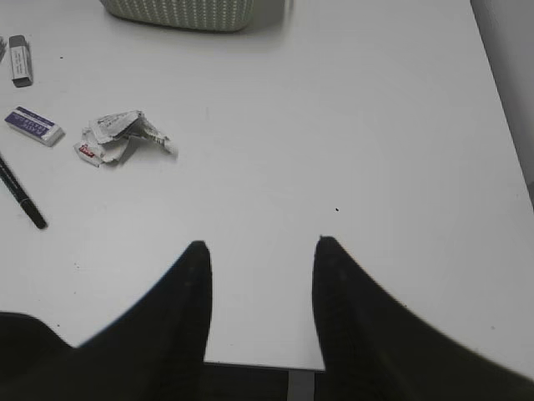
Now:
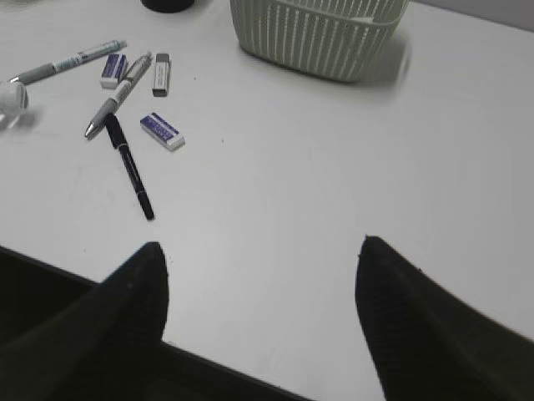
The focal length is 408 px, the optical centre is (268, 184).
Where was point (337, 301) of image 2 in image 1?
[260, 263]
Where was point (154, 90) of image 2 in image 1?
[15, 81]
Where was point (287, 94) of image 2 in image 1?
[170, 57]
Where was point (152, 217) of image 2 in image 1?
[44, 225]
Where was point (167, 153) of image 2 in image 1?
[45, 149]
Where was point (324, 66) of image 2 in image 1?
[203, 18]
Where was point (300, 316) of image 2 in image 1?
[226, 288]
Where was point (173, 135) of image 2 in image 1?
[47, 128]
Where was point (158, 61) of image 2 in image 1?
[12, 46]
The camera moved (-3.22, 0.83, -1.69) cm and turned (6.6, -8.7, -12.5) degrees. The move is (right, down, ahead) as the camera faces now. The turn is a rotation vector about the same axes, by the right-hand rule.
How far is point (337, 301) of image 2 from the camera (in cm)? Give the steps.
In image 1: (260, 263)
Lens distortion: small
Without the rotation = (260, 263) rotated by (-6.6, 8.7, 12.5) degrees = (300, 316)
Parallax in x = 300 - 337 = -37 px
Pixels from centre = 300 - 268 = 32 px
Depth = (focal length * move right - pixels from centre * move ahead) / parallax = (408 * (-3.22) - 32 * (-1.69)) / (-37) = (-1313.76 - (-54.08)) / (-37) = -1259.68 / (-37) = 34.0 cm
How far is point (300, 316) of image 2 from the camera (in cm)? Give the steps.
In image 1: (226, 288)
Lens distortion: small
Without the rotation = (226, 288) rotated by (-6.6, 8.7, 12.5) degrees = (260, 333)
Parallax in x = 260 - 300 = -40 px
Pixels from centre = 260 - 268 = -8 px
Depth = (focal length * move right - pixels from centre * move ahead) / parallax = (408 * (-3.22) - (-8) * (-1.69)) / (-40) = (-1313.76 - 13.52) / (-40) = -1327.28 / (-40) = 33.2 cm
